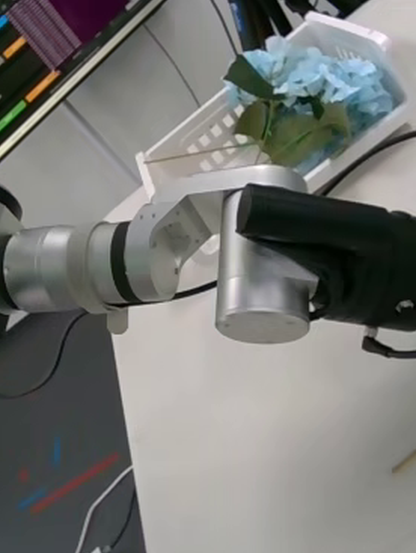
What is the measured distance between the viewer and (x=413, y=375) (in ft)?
1.761

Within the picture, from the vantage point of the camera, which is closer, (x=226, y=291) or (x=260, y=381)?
(x=226, y=291)

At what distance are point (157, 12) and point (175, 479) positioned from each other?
2.163m

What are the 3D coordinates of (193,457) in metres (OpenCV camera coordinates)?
(-0.016, 0.189, 0.628)

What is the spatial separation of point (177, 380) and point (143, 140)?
2.009 m

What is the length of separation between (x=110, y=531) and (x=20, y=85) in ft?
4.715

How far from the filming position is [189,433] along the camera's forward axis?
0.656 meters

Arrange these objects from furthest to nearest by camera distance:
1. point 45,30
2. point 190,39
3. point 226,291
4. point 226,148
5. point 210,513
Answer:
point 190,39 > point 45,30 > point 226,148 > point 210,513 > point 226,291

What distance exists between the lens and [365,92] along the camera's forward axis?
0.730m

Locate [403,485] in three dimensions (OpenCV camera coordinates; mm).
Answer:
(152, 164, 477)

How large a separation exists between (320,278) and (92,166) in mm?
2295

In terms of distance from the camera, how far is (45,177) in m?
2.534

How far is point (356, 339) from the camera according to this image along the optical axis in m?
0.602

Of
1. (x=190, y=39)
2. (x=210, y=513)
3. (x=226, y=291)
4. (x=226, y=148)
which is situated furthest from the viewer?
(x=190, y=39)

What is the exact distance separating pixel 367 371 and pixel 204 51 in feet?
7.205

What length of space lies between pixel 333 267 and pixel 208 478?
296 mm

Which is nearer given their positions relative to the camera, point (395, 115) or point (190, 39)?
point (395, 115)

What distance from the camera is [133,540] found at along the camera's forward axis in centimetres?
162.7

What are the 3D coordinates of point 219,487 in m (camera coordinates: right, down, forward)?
(0.010, 0.205, 0.584)

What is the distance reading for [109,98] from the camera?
244.3 cm

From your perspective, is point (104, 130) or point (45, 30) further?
point (104, 130)

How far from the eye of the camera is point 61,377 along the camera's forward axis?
7.898ft

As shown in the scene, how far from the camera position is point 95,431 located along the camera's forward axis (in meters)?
2.049
